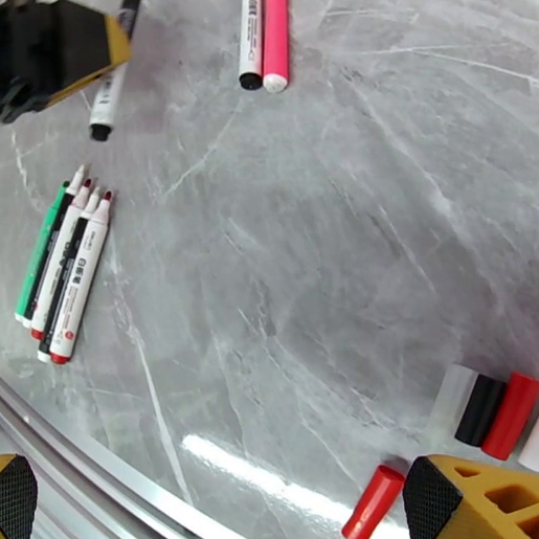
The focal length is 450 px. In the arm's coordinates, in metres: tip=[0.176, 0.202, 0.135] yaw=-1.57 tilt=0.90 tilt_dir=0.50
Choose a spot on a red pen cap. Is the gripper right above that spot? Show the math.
Red pen cap: at (524, 388)
Spot straight below the gripper: (362, 431)
Offset right in the picture ≈ 0.081 m
Offset up in the picture ≈ 0.013 m
Picture right, in the arm's axes = (cos(yaw), sin(yaw)) = (cos(-1.57), sin(-1.57)) = (0.001, -1.000)
Picture up, in the arm's axes = (-sin(yaw), cos(yaw)) = (1.000, 0.001)
Move = offset right × picture right + offset up × picture up = 0.081 × (0.001, -1.000) + 0.013 × (1.000, 0.001) = (0.013, -0.081) m
Goal = tip + move = (0.176, 0.202) + (0.013, -0.081) = (0.189, 0.121) m
Distance to move = √(0.013² + (-0.081)²) = 0.082 m
Lined up (within 0.02 m)? 0.082 ≥ 0.02, so no
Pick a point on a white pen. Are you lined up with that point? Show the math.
White pen: at (68, 321)
Spot straight below the gripper: (362, 431)
Offset right in the picture ≈ -0.197 m
Offset up in the picture ≈ 0.071 m
Picture right, in the arm's axes = (cos(yaw), sin(yaw)) = (cos(-1.57), sin(-1.57)) = (0.001, -1.000)
Picture up, in the arm's axes = (-sin(yaw), cos(yaw)) = (1.000, 0.001)
Move = offset right × picture right + offset up × picture up = -0.197 × (0.001, -1.000) + 0.071 × (1.000, 0.001) = (0.071, 0.197) m
Goal = tip + move = (0.176, 0.202) + (0.071, 0.197) = (0.247, 0.399) m
Distance to move = √(0.071² + 0.197²) = 0.209 m
Lined up (within 0.02 m)? 0.209 ≥ 0.02, so no
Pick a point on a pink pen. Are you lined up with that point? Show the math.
Pink pen: at (277, 76)
Spot straight below the gripper: (362, 431)
Offset right in the picture ≈ -0.027 m
Offset up in the picture ≈ 0.207 m
Picture right, in the arm's axes = (cos(yaw), sin(yaw)) = (cos(-1.57), sin(-1.57)) = (0.001, -1.000)
Picture up, in the arm's axes = (-sin(yaw), cos(yaw)) = (1.000, 0.001)
Move = offset right × picture right + offset up × picture up = -0.027 × (0.001, -1.000) + 0.207 × (1.000, 0.001) = (0.207, 0.027) m
Goal = tip + move = (0.176, 0.202) + (0.207, 0.027) = (0.383, 0.229) m
Distance to move = √(0.207² + 0.027²) = 0.209 m
Lined up (within 0.02 m)? 0.209 ≥ 0.02, so no
